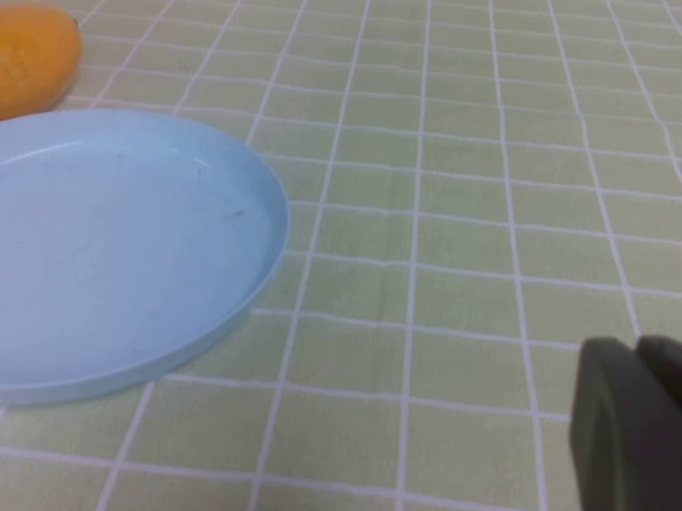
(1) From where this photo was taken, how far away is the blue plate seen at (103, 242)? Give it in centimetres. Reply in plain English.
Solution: Relative to the camera, the blue plate seen at (103, 242) sits at a depth of 31.4cm.
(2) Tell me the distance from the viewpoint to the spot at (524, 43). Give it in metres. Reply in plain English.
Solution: The spot at (524, 43) sits 0.482m from the camera.
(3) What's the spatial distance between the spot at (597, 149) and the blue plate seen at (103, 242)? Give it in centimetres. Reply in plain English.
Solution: The distance from the spot at (597, 149) to the blue plate seen at (103, 242) is 25.6cm.
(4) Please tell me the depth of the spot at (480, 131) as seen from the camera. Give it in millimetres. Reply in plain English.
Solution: From the lens, the spot at (480, 131) is about 399mm away.
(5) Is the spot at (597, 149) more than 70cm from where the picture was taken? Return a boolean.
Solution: false
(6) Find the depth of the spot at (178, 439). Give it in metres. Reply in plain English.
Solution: The distance between the lens and the spot at (178, 439) is 0.247m.
